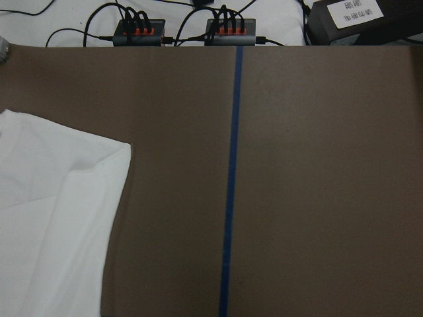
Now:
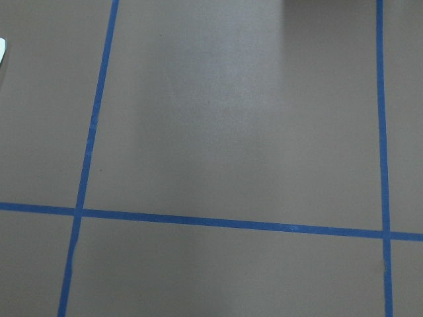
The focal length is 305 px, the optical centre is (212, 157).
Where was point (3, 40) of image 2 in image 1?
[129, 146]
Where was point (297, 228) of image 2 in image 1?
out of view
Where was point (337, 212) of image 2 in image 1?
out of view
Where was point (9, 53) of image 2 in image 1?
[135, 158]
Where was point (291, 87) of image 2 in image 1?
out of view
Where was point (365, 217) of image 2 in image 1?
out of view
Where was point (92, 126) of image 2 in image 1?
[228, 234]
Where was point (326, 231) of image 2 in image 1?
out of view
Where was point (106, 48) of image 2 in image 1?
[232, 148]
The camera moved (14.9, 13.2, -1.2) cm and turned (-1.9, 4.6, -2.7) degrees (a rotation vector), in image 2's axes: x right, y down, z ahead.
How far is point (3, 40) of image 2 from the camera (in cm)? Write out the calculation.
Match in image 1: (129, 146)
Lens distortion: small
With the camera's turn undone = (129, 146) rotated by (1.9, -4.6, 2.7) degrees = (103, 131)
Parallax in x = 103 - 3 = 100 px
Pixels from centre = 103 - 212 = -109 px
Depth = (focal length × move right - pixels from centre × move ahead) / parallax = (305 × 14.9 - (-109) × (-1.2)) / 100 = (4544.5 - 130.8) / 100 = 4413.7 / 100 = 44.1 cm
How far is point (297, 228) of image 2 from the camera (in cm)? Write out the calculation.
Match in image 1: out of view, so can't triangulate
Depth ≈ 39.7 cm
